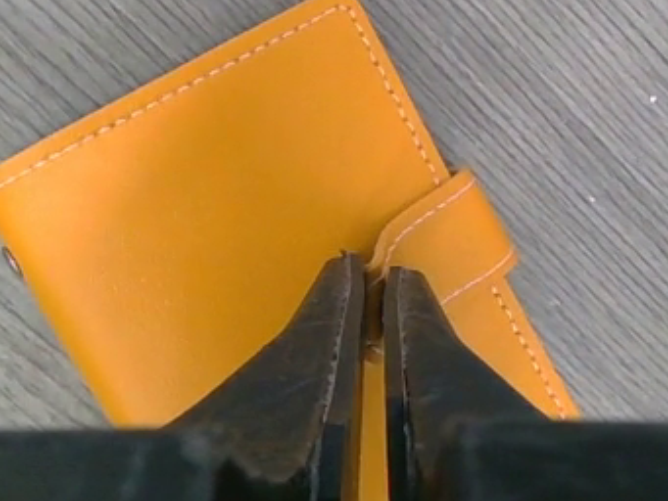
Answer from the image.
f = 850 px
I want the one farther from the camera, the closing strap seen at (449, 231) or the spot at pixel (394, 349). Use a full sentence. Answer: Seen from the camera, of the closing strap seen at (449, 231) and the spot at pixel (394, 349) the further one is the closing strap seen at (449, 231).
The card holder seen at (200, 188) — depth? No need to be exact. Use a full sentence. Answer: The depth of the card holder seen at (200, 188) is 0.15 m.
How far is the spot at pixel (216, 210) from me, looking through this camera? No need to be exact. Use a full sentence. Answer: The spot at pixel (216, 210) is at a depth of 0.15 m.
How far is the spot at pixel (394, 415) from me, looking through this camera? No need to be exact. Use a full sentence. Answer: The spot at pixel (394, 415) appears at a camera distance of 0.09 m.
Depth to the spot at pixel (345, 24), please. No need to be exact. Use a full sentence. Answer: Looking through the camera, the spot at pixel (345, 24) is about 0.15 m away.
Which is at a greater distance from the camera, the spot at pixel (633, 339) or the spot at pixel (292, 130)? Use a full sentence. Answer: Comparing the spot at pixel (292, 130) and the spot at pixel (633, 339), the more distant object is the spot at pixel (633, 339).
